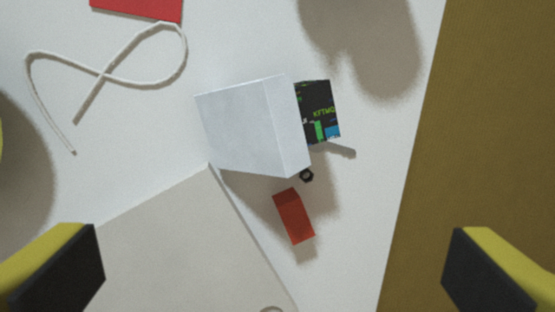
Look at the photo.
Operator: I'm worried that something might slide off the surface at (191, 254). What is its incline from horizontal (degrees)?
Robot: 0 deg
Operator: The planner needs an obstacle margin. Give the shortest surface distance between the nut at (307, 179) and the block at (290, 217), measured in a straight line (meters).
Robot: 0.011m
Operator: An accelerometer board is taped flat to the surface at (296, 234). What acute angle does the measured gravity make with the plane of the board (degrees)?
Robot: 90 deg
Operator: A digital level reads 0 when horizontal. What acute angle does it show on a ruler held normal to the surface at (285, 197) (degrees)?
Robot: 0 deg
